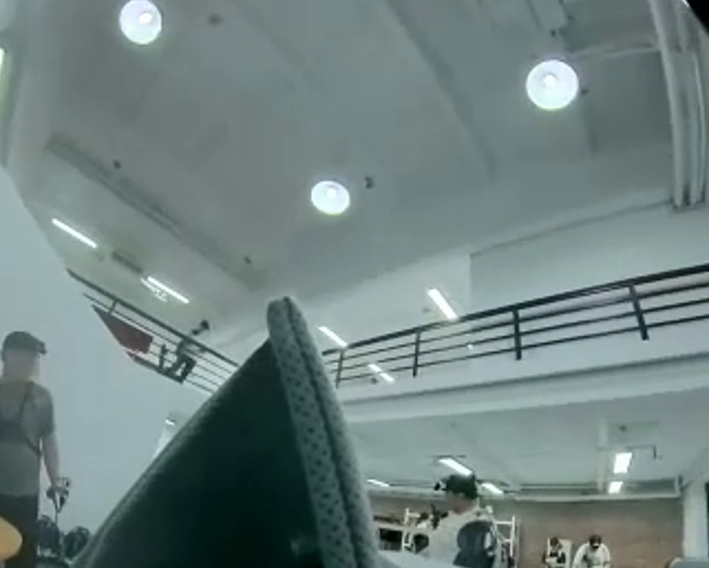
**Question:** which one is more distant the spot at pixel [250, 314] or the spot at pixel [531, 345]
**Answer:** spot at pixel [250, 314]

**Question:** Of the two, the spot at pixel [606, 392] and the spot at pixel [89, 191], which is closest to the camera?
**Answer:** spot at pixel [606, 392]

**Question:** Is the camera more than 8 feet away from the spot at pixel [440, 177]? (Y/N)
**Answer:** Y

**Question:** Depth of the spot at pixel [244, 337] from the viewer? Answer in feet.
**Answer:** 23.2

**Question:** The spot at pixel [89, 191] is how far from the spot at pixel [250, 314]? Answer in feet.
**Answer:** 13.2

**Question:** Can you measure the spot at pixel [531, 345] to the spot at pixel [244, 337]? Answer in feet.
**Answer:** 19.0

